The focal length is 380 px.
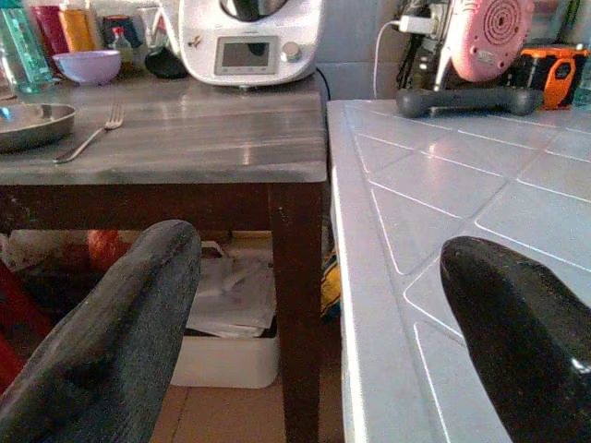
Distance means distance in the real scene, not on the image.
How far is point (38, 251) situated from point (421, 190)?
117.0 cm

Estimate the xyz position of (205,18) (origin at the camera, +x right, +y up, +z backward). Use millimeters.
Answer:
(-182, 402, -741)

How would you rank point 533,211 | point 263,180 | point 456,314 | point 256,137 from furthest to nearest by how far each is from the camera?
1. point 256,137
2. point 263,180
3. point 533,211
4. point 456,314

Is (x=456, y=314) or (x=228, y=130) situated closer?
(x=456, y=314)

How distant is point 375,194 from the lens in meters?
0.32

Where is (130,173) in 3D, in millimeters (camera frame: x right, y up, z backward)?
(-177, 51, -398)

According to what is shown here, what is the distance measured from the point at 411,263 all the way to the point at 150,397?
0.19 metres

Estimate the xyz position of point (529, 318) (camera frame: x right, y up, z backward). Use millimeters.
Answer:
(42, -18, -67)

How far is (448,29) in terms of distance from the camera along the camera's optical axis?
598 millimetres

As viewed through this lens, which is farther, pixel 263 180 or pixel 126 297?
pixel 263 180

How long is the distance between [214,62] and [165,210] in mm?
406

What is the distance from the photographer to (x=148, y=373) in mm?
69

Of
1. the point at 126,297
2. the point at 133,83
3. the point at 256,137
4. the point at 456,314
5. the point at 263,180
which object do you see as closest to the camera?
the point at 126,297

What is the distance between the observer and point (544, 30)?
63.4cm

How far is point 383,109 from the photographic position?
60.3 centimetres

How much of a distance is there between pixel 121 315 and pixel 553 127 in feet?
1.90

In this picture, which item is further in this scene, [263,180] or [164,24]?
[164,24]

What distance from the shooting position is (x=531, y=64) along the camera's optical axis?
0.56 m

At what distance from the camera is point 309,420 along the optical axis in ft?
2.16

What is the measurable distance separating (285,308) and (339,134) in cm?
25.0

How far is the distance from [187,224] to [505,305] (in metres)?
0.08

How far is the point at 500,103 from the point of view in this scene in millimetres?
542

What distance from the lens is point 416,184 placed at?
0.34 meters
